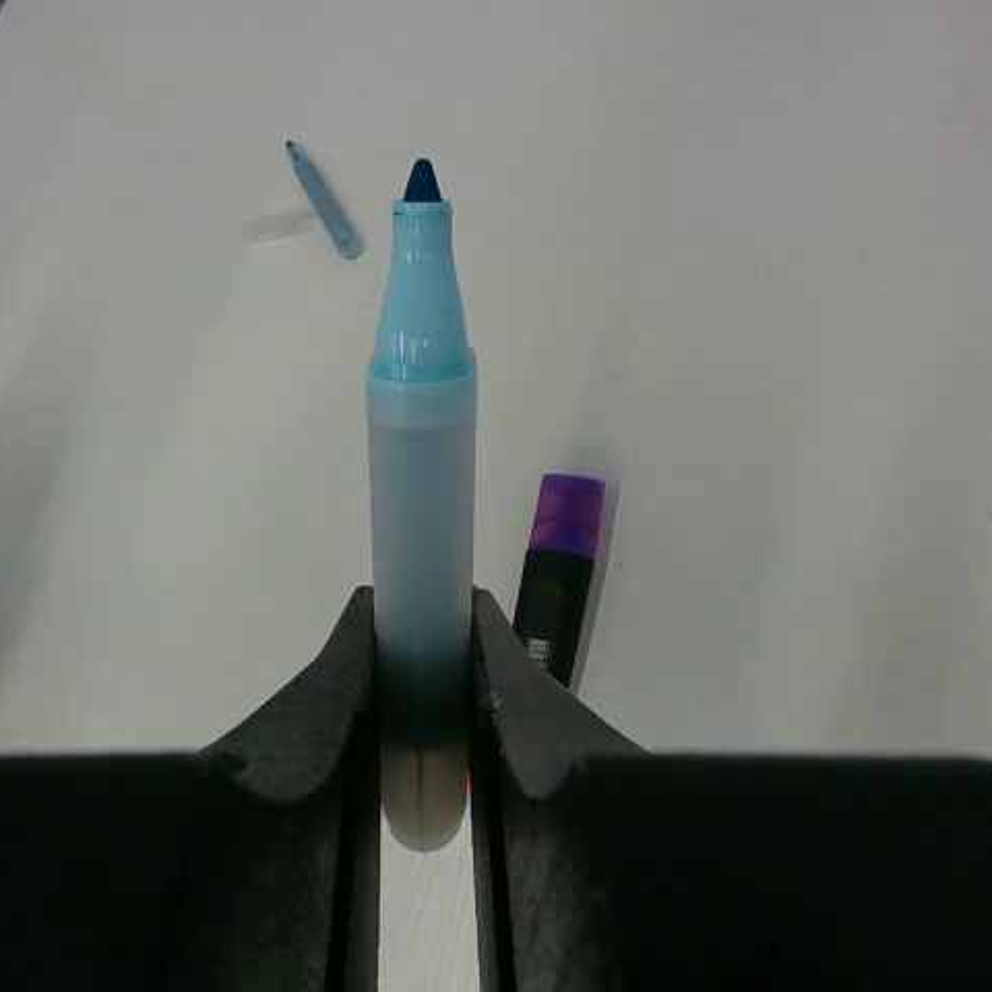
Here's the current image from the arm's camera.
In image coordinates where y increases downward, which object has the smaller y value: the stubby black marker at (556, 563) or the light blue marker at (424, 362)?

the light blue marker

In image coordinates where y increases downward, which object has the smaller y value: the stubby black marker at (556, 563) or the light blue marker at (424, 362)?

the light blue marker

